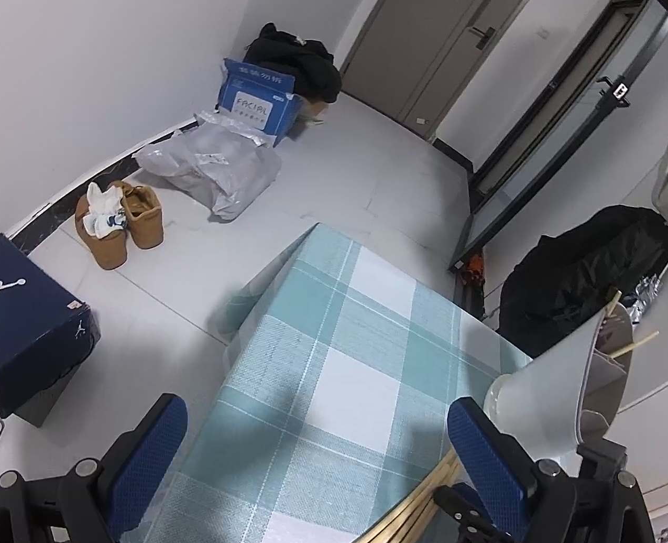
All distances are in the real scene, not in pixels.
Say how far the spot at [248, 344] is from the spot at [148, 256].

24.4 in

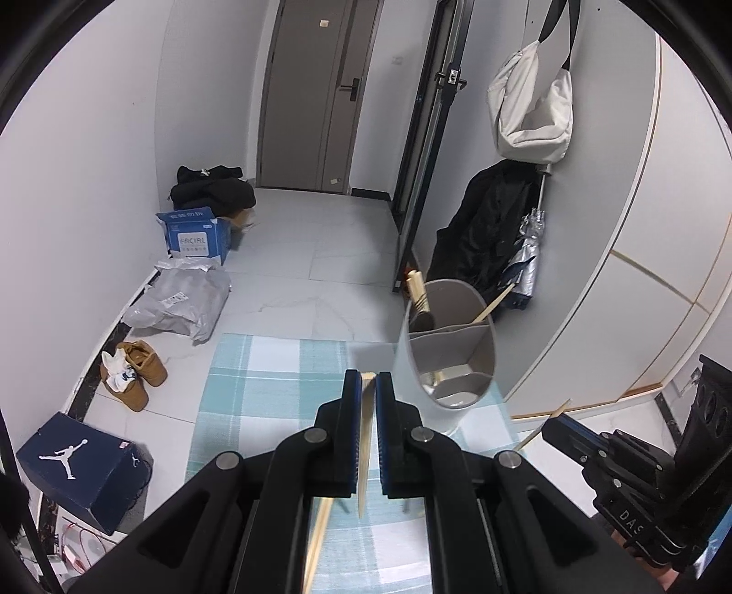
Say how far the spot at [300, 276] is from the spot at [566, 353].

44.1 in

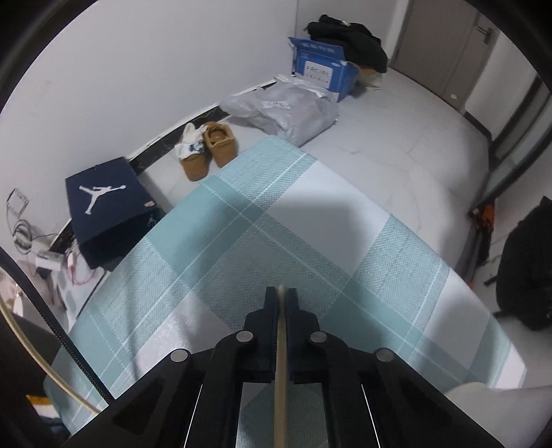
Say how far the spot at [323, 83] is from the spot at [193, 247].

43.3 in

